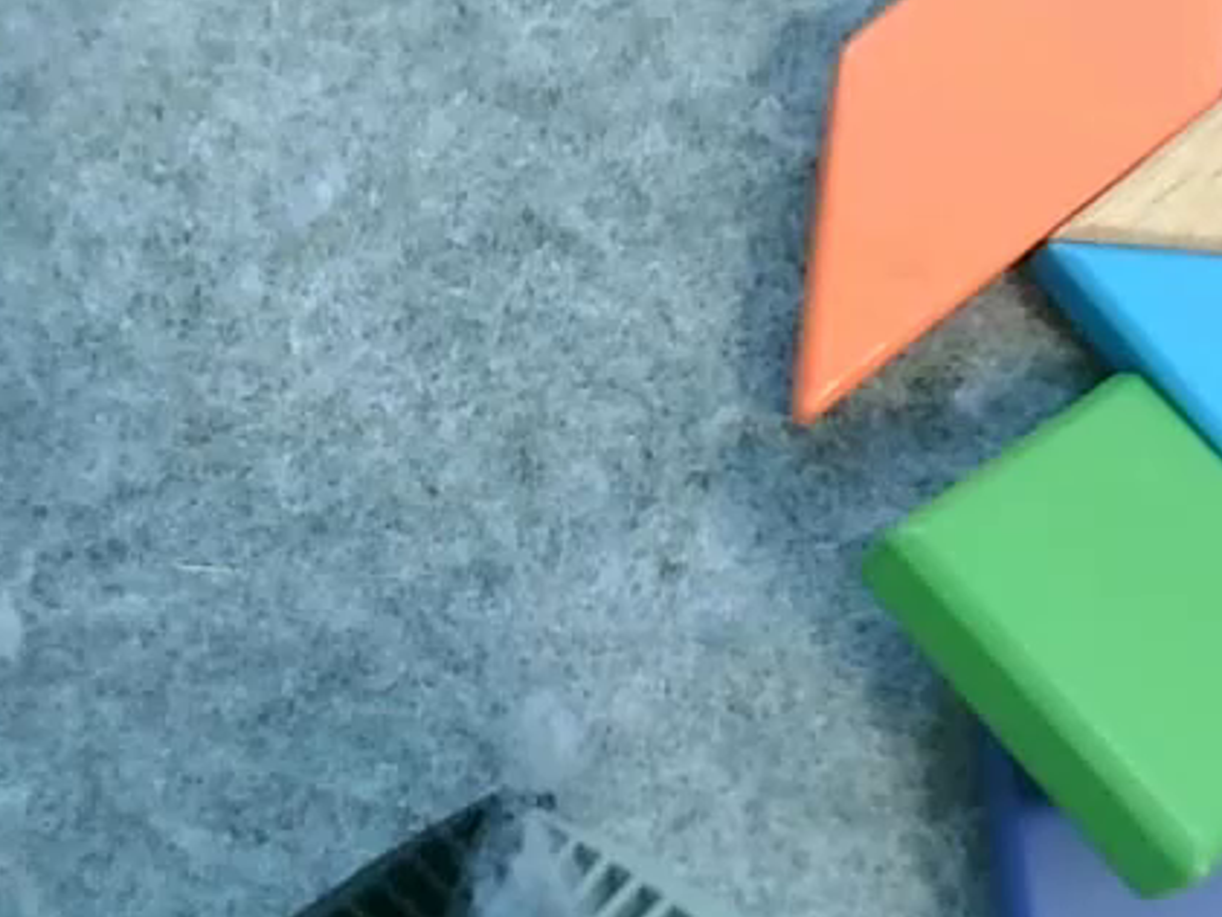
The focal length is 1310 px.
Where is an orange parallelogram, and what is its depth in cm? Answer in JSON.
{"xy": [1043, 62], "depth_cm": 12.1}
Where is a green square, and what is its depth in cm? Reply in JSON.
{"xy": [1159, 651], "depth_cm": 11.1}
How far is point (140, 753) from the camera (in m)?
0.135
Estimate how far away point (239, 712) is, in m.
0.134
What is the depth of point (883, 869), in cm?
12.8
